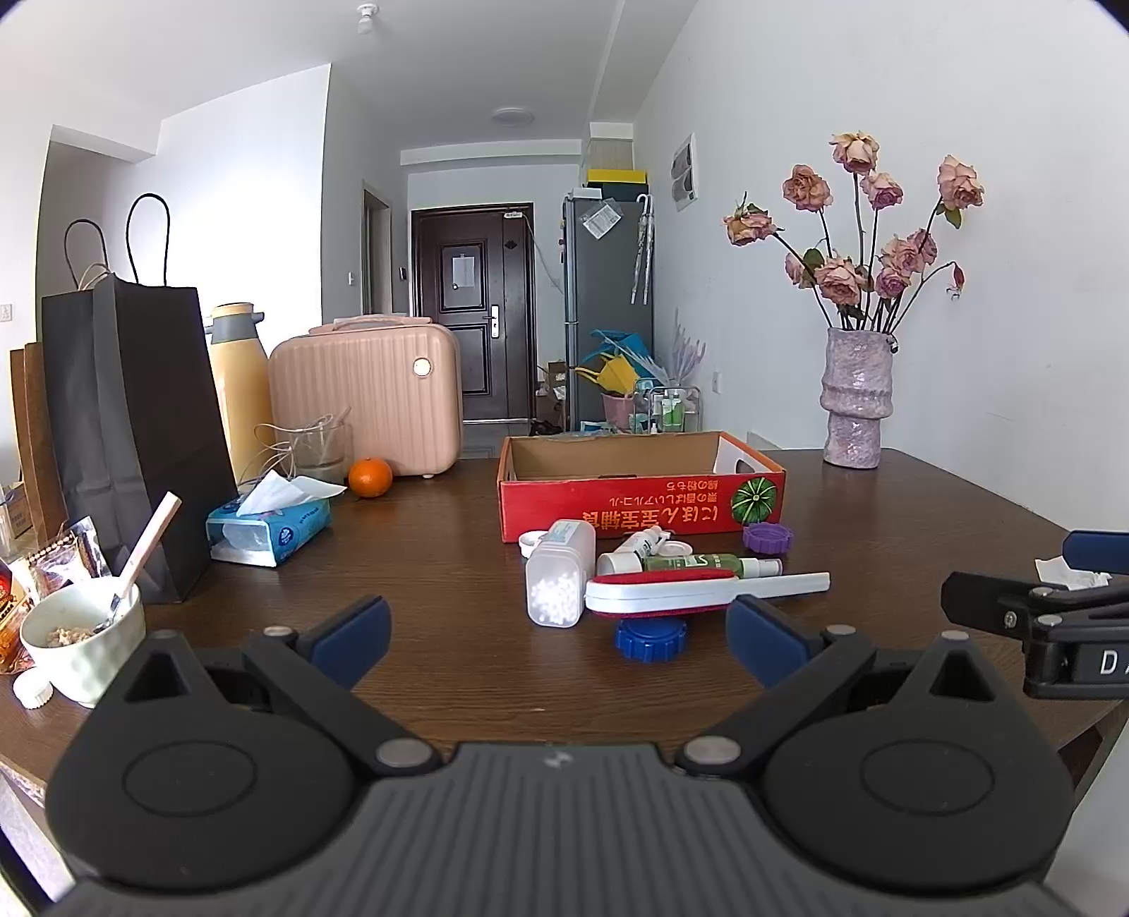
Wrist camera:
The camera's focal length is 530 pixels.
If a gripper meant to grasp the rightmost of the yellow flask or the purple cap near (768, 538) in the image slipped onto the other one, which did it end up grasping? the yellow flask
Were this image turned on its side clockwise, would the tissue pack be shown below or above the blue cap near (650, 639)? above
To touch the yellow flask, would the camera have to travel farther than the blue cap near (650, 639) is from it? yes
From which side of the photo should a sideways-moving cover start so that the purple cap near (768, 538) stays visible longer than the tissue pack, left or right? left
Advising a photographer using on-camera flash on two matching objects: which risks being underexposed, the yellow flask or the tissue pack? the yellow flask
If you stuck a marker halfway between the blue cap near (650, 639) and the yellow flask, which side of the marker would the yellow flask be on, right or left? left
